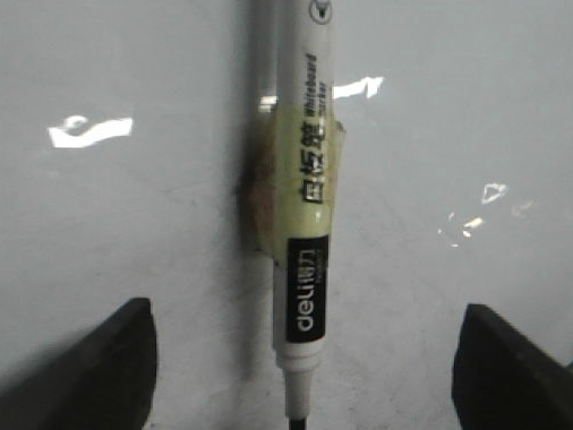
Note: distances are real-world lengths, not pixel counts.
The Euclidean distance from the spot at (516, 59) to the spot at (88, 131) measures 176 millimeters.
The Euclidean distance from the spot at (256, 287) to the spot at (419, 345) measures 82 millimeters.
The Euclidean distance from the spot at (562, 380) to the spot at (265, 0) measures 124 millimeters.
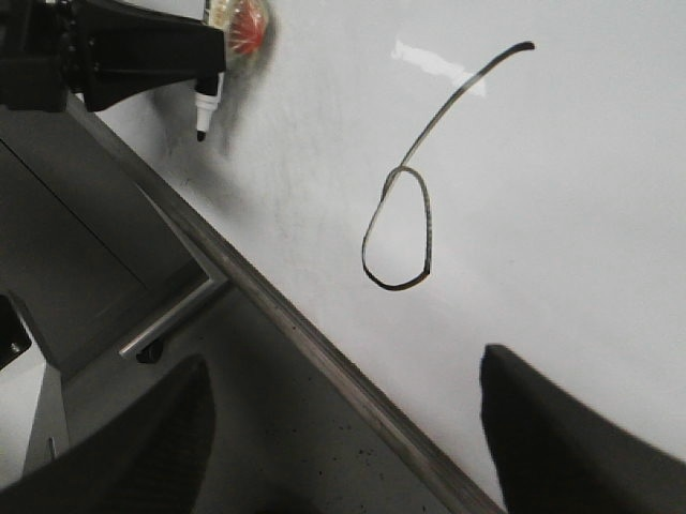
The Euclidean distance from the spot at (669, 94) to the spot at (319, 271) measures 187 millimeters.
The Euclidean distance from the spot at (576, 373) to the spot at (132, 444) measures 174 millimeters.
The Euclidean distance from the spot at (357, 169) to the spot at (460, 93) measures 68 millimeters.
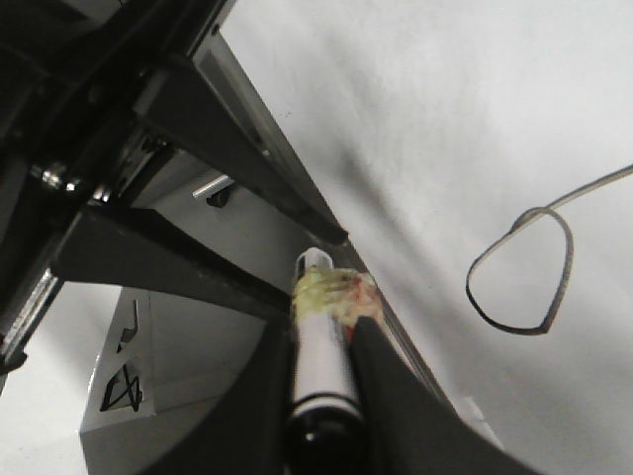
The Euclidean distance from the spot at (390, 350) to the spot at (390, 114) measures 190 millimeters.
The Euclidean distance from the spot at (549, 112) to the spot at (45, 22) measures 176 millimeters.
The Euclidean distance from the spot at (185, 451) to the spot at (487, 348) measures 193 millimeters.
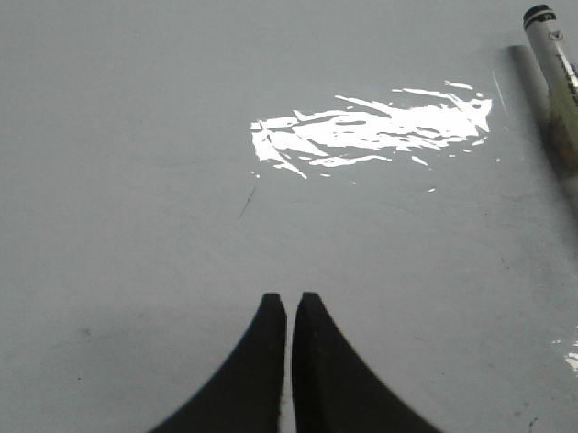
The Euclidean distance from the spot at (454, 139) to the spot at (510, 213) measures 46 millimeters.
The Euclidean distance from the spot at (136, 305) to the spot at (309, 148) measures 111 millimeters.
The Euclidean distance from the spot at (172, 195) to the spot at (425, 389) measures 142 millimeters.
